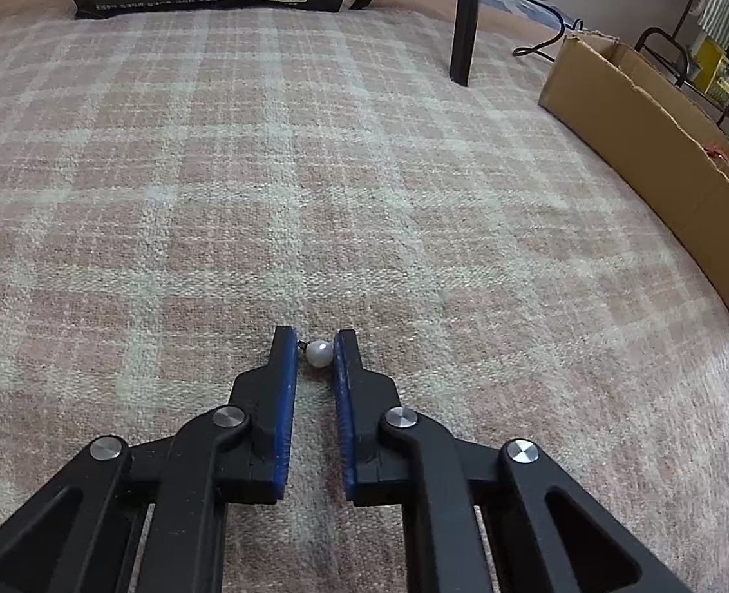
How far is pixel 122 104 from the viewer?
0.15m

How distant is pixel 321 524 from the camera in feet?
0.32

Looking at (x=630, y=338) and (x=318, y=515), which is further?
(x=630, y=338)

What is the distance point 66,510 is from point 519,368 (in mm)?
140

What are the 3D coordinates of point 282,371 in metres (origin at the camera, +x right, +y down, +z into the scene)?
(-0.020, 0.019, 0.098)

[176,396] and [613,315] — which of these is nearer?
[176,396]

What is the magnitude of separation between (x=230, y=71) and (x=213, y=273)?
0.445 feet

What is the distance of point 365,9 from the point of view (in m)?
0.28

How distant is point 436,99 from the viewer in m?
0.22

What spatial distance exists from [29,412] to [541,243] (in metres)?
0.21

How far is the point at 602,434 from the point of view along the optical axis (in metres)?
0.13

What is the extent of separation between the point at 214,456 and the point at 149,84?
192 millimetres

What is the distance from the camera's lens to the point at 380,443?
3.18 inches

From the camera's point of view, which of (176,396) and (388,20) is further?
(388,20)

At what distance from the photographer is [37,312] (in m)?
0.10

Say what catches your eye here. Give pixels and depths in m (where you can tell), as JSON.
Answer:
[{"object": "open cardboard box", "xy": [665, 156]}, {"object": "plaid blanket", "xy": [182, 194], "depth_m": 0.137}]

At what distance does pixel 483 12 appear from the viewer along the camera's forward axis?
1.195 feet

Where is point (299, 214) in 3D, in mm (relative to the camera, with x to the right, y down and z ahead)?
(-25, -31, 147)
